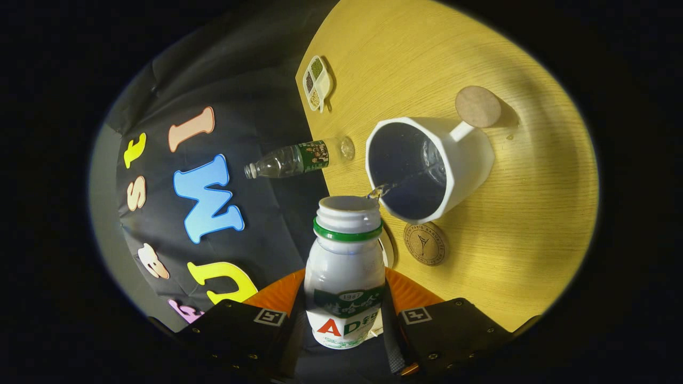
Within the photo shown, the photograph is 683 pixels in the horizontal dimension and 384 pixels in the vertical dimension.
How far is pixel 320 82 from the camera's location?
33.5 cm

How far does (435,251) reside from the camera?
0.802ft

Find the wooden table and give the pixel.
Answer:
[534,229]

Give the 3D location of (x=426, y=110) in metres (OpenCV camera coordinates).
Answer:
(0.099, -0.125, 0.172)

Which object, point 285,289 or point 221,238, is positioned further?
point 221,238

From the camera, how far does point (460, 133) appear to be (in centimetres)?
7.3

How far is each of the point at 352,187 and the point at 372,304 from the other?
0.36m

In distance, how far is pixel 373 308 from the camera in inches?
3.96

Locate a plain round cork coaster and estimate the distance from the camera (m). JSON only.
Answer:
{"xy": [477, 105], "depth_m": 0.044}

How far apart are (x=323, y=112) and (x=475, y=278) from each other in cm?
52.2

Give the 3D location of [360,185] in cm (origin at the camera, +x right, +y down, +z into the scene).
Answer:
(3.2, -3.6, 39.6)

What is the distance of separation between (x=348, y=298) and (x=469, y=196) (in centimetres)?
18.1

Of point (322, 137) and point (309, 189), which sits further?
point (309, 189)

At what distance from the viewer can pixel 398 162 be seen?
0.15 meters

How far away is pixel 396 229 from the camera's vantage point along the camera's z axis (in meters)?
0.34

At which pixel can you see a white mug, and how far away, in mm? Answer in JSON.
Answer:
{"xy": [469, 159], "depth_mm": 89}

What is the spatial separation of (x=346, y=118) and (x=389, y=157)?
242 mm

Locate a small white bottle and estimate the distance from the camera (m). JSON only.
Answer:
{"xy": [346, 267], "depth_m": 0.092}

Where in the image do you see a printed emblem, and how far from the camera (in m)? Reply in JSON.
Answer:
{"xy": [425, 243], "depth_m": 0.260}

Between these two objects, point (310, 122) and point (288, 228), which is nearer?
point (310, 122)

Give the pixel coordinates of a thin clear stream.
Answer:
(380, 191)

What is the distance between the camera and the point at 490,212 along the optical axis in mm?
148

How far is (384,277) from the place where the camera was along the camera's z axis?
0.353 ft
